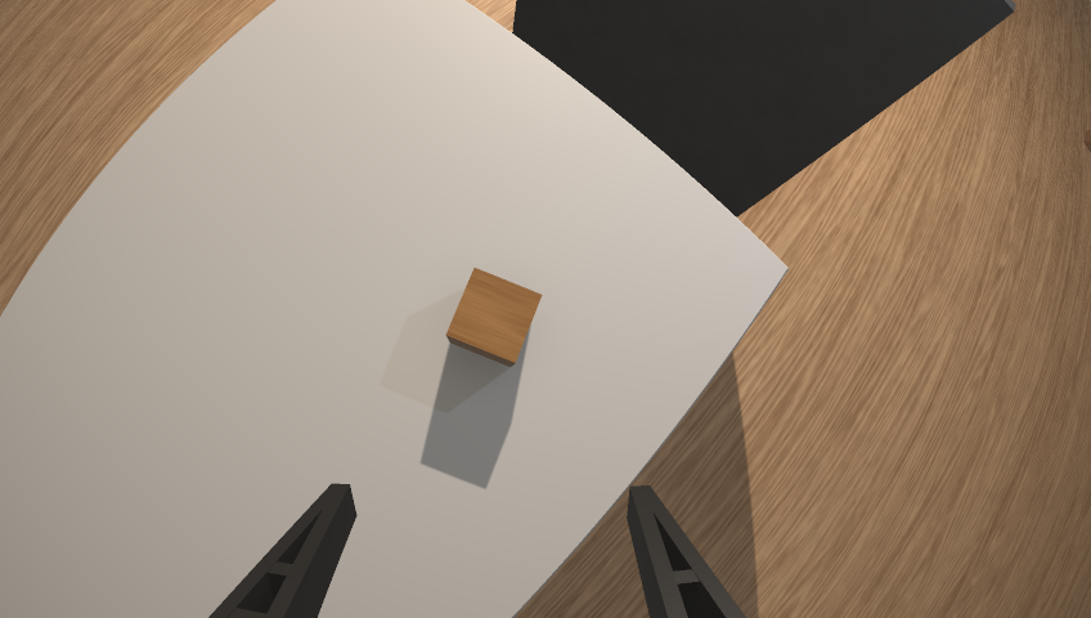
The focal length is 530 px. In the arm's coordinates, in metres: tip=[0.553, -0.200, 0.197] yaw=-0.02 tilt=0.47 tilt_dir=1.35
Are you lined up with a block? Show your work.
Block: pixel (493, 317)
Going straight down, the gripper lands at: (480, 429)
Offset right in the image ≈ 0.008 m
Offset up in the image ≈ 0.076 m
Image right, in the arm's axes = (cos(yaw), sin(yaw)) = (cos(-0.02), sin(-0.02)) = (1.000, -0.020)
Image up, in the arm's axes = (-sin(yaw), cos(yaw)) = (0.020, 1.000)
Move = offset right × image right + offset up × image up = 0.008 × (1.000, -0.020) + 0.076 × (0.020, 1.000) = (0.010, 0.076) m
Target = tip + move = (0.553, -0.200) + (0.010, 0.076) = (0.563, -0.124) m
Length of the move = √(0.010² + 0.076²) = 0.077 m
Lined up (within 0.02 m)? 0.077 ≥ 0.02, so no
